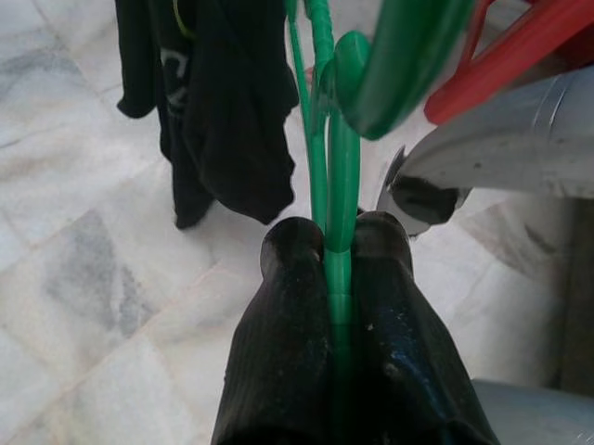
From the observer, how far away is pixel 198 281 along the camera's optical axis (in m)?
0.743

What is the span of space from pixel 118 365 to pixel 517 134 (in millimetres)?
727

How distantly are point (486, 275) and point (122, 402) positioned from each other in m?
0.805

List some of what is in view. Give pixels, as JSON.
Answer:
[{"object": "green hanger", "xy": [342, 176]}]

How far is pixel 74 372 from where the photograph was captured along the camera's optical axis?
2.216 ft

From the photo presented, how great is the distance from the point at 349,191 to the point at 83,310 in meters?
0.760

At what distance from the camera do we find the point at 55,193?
28.36 inches

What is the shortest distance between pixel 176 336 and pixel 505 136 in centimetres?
64.9

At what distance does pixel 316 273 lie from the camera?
0.072 m

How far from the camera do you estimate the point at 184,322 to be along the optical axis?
72.6 cm

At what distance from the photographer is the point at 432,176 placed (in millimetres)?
399

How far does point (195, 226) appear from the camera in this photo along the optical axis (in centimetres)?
75.5

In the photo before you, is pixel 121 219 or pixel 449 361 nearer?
pixel 449 361

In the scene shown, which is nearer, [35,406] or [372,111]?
[372,111]

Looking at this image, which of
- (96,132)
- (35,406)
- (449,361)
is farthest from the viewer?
(96,132)

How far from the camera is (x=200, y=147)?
14.49 inches

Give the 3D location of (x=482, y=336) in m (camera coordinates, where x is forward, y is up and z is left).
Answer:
(0.831, -0.254, -0.419)

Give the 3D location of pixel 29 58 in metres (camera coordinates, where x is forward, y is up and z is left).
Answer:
(0.765, 0.342, 0.550)
